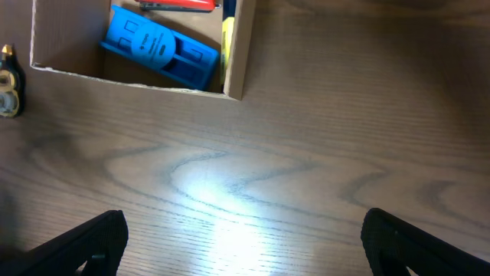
Question: In an upside-down mirrored copy of this picture, flipped only top to bottom, which half holds the part of the cardboard box at column 70, row 21: left or right?
Answer: Left

Question: If air were blown at the blue case at column 140, row 39 from the photo's middle outward, which way would the blue case at column 140, row 39 be pushed, left or right?
Answer: Left

